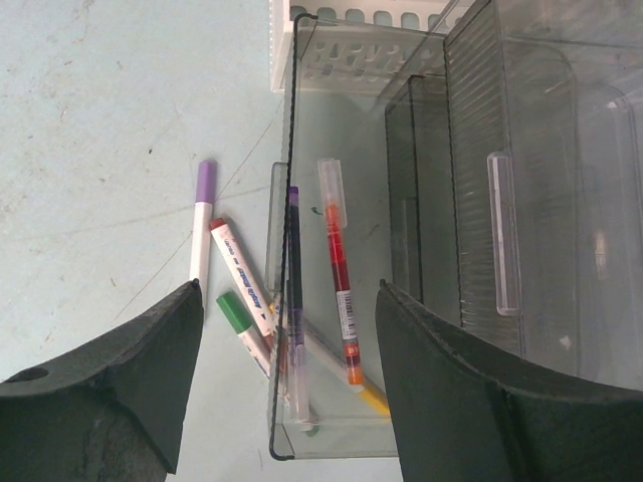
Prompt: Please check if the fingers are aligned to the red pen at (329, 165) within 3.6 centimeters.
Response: No.

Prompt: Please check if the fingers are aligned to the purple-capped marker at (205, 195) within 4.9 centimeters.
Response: No.

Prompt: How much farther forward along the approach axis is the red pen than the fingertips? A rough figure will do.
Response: Around 13 centimeters.

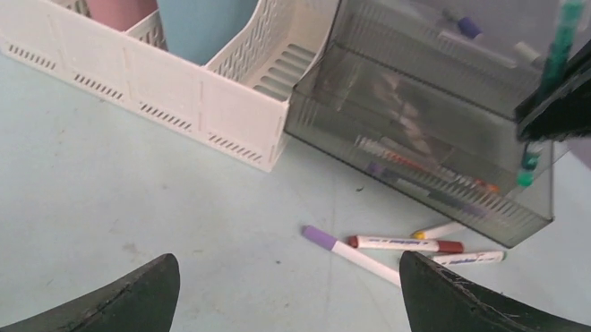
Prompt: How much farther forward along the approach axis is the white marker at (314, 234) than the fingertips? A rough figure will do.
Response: Around 14 centimeters.

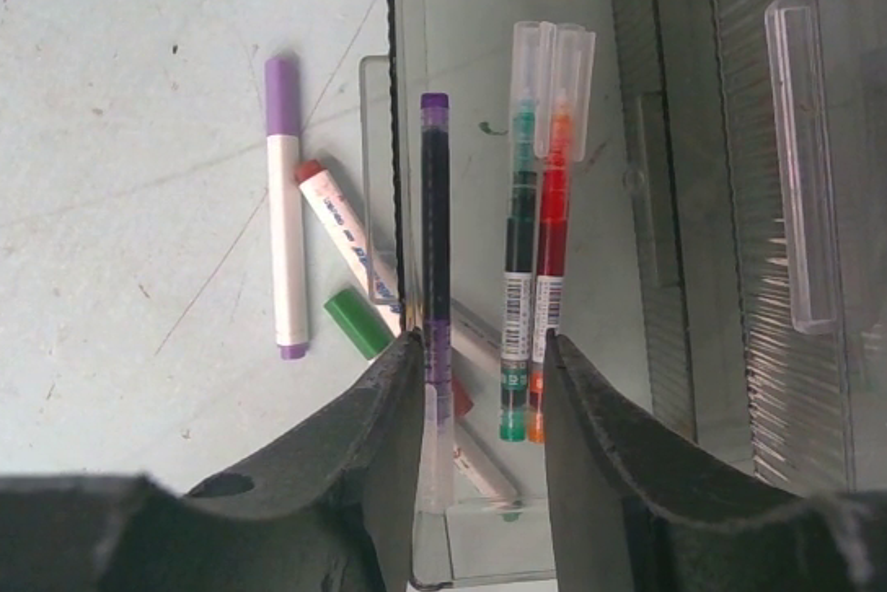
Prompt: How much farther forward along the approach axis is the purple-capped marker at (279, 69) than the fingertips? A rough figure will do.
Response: Around 16 centimeters.

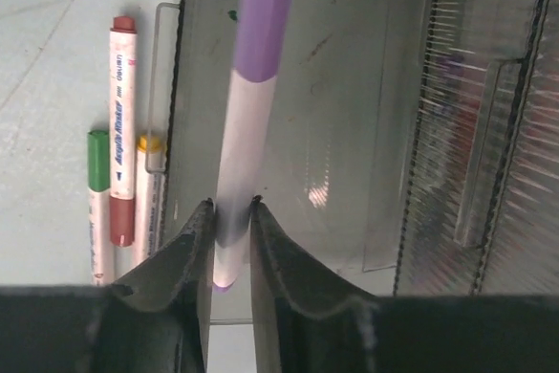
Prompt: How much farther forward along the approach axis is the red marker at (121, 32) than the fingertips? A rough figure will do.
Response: Around 8 centimeters.

